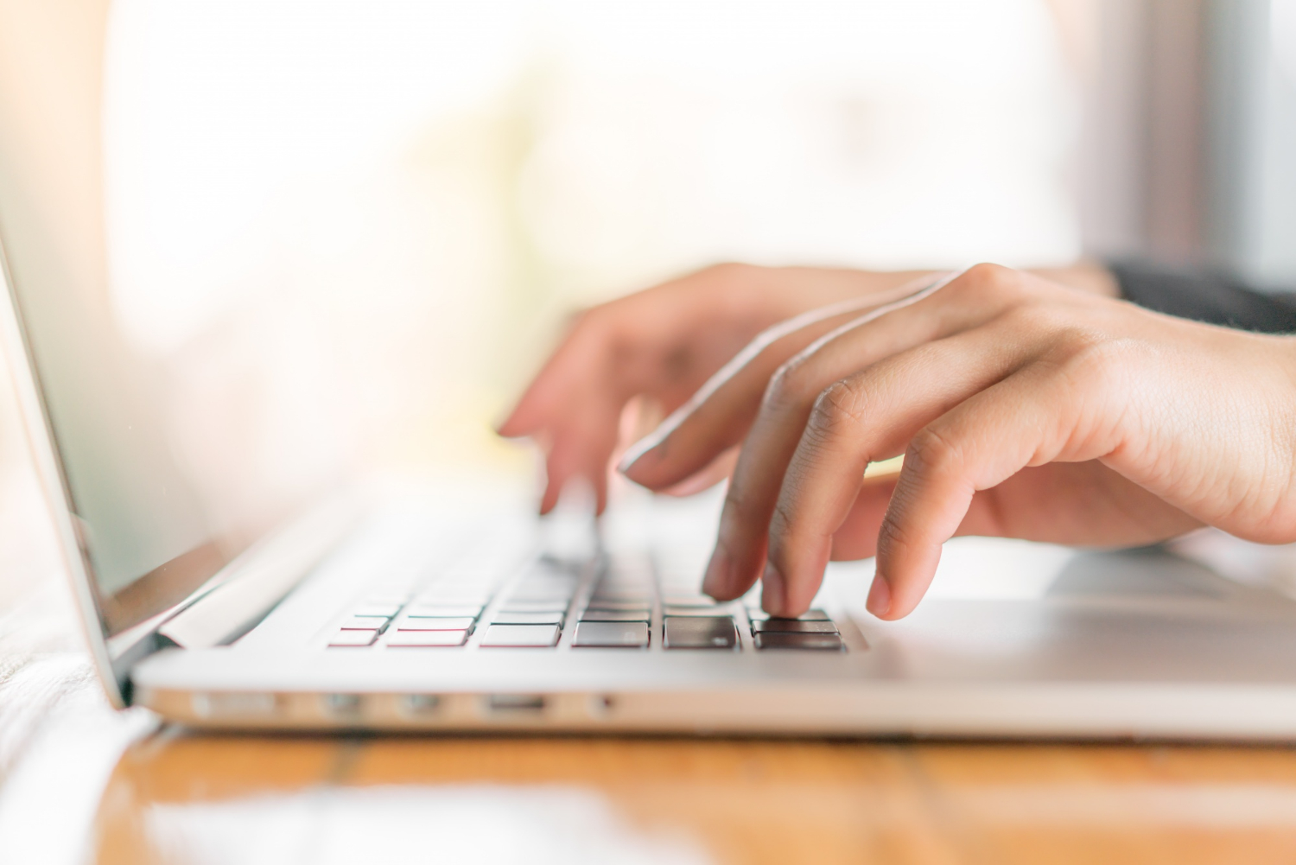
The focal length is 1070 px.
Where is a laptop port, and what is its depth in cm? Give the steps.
Location: (233, 704)
Edges: (193, 704), (277, 704)
Span in pixels = 277 - 193 = 84 px
Physical span: about 1.6 cm
Distance = focal length * physical span / span in pixels = 1070 * 1.6 / 84 = 20.4 cm
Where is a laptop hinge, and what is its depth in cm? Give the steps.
Location: (261, 579)
Edges: (175, 644), (357, 504)
Span in pixels = sqrt((357 - 175)^2 + (644 - 504)^2) = 230 px
Physical span: about 5.7 cm
Distance = focal length * physical span / span in pixels = 1070 * 5.7 / 230 = 26.5 cm
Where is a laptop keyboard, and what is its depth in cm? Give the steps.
Location: (575, 615)
Edges: (346, 611), (836, 626)
Span in pixels = sqrt((836 - 346)^2 + (626 - 611)^2) = 490 px
Physical span: about 10.7 cm
Distance = focal length * physical span / span in pixels = 1070 * 10.7 / 490 = 23.4 cm
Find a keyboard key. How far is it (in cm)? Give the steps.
Location: (797, 641)
Edges: (756, 639), (840, 642)
Span in pixels = sqrt((840 - 756)^2 + (642 - 639)^2) = 84 px
Physical span: about 1.7 cm
Distance = focal length * physical span / span in pixels = 1070 * 1.7 / 84 = 21.7 cm
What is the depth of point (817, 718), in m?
0.196
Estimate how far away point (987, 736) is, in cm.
19.8
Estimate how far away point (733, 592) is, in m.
0.251
